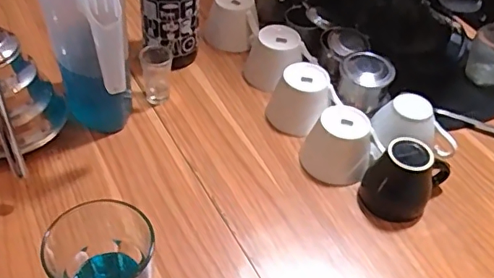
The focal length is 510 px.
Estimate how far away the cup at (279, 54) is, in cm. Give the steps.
Edges: (243, 75), (301, 38)
Physical size: about 10.0 cm
Size in pixels = sqrt((301 - 243)^2 + (75 - 38)^2) = 69 px
Distance = focal length * physical size / size in pixels = 510 * 10.0 / 69 = 73.9 cm
